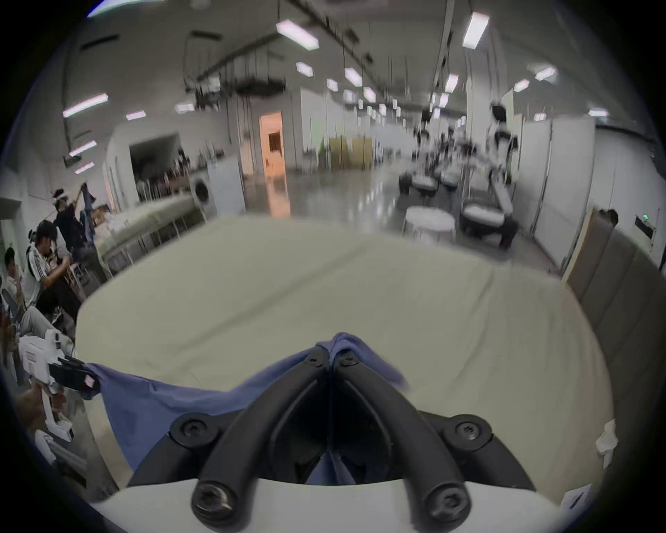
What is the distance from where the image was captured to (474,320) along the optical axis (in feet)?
1.311

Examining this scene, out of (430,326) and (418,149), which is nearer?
(430,326)

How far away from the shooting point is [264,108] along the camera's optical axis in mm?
5458

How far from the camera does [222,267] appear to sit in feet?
2.048

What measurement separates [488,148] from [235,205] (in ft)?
10.810

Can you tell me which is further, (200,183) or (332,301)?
(200,183)

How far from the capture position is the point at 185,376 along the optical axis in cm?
28.4

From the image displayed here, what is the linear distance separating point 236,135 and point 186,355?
805.4cm

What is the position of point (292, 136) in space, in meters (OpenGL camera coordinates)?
(-1.421, 4.528, -5.779)

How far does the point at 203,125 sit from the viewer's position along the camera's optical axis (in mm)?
4800

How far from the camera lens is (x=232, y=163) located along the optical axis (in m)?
2.288

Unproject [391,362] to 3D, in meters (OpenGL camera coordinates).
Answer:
(0.110, -0.183, -0.336)

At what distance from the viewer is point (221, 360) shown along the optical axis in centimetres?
33.1

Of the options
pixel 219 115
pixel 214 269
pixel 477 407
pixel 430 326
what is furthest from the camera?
pixel 219 115

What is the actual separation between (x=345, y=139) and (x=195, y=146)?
5430 mm

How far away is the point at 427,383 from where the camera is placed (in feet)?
0.950

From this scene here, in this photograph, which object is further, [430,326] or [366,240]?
[366,240]

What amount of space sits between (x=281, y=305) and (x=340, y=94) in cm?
818.4

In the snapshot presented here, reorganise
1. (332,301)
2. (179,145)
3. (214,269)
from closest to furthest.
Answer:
(332,301)
(214,269)
(179,145)

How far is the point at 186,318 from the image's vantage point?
418mm

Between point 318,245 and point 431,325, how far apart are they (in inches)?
19.16

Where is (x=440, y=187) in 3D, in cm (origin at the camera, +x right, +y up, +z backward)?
(230.1, 169.2, -359.3)

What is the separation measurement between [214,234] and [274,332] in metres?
0.768
